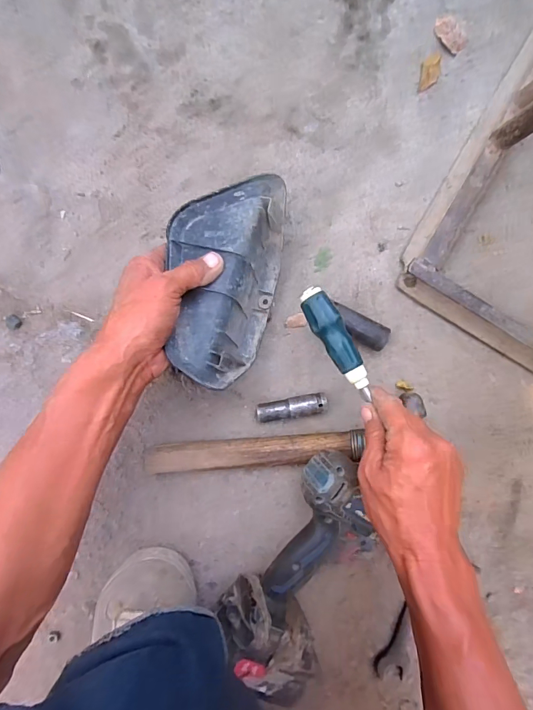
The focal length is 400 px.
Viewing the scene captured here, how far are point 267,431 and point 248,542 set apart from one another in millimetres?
129

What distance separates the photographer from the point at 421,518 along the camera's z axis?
31.1 centimetres

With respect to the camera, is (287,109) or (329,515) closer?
(329,515)

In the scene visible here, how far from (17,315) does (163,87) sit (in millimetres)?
283

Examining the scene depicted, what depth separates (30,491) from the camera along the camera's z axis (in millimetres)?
292

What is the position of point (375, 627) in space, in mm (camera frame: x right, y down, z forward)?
(131, 327, 486)

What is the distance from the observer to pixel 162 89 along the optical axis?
1.390 feet

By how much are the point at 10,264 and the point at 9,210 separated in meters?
0.055

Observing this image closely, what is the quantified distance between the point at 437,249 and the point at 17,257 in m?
0.441

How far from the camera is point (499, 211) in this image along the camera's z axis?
473mm

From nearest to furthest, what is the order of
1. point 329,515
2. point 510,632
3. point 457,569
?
point 457,569 → point 329,515 → point 510,632

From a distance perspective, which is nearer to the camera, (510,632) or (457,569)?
(457,569)

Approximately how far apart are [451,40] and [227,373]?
441 millimetres

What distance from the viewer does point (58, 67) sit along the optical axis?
411mm

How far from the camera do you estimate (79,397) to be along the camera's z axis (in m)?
0.311

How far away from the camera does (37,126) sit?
415mm

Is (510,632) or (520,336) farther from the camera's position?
(510,632)

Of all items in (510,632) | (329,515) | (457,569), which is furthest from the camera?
(510,632)

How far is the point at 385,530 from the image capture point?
0.322 m

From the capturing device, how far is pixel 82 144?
1.374 ft

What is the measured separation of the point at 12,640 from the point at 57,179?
0.408 m

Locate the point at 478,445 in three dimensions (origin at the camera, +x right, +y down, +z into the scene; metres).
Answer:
(0.257, 0.110, 0.489)

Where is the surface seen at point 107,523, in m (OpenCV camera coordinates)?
(-0.175, 0.186, 0.444)
